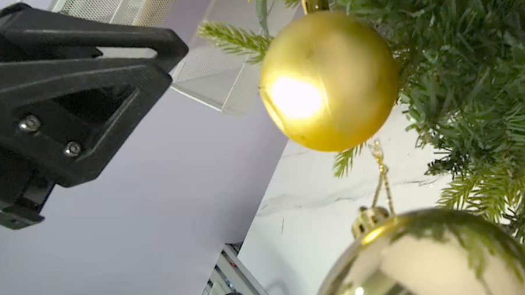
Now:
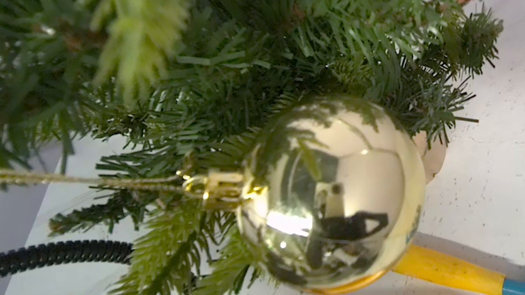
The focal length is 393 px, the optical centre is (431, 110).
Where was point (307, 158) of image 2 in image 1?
moved
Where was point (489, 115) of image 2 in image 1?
out of view
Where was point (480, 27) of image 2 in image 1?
out of view
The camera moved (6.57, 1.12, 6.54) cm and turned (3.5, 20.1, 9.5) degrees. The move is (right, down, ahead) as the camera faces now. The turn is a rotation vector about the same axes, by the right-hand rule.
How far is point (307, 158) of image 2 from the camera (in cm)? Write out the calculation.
In image 1: it moved, so can't triangulate
Depth: about 11.4 cm
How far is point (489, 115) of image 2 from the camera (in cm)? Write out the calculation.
In image 1: out of view, so can't triangulate
Depth: about 38.1 cm
